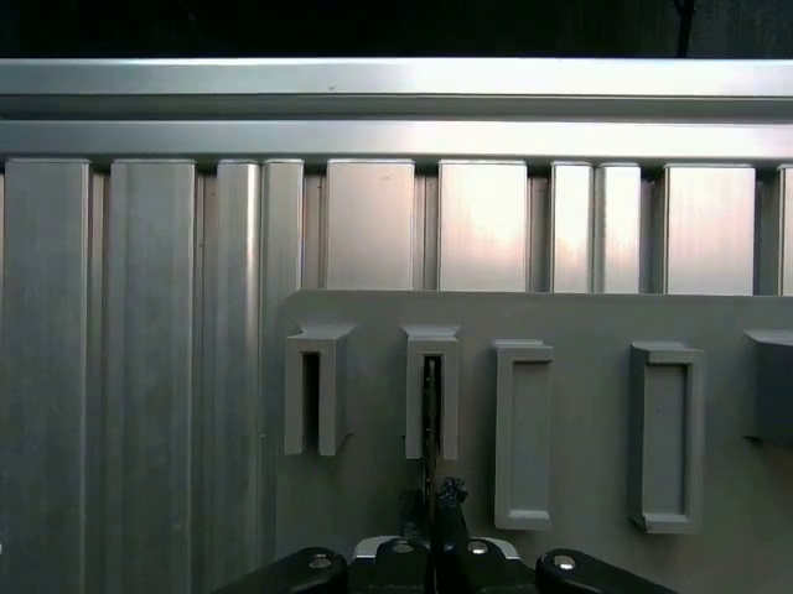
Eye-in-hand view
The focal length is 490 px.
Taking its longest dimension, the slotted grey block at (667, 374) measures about 2.4 inches.
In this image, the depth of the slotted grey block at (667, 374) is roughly 6.1 inches.
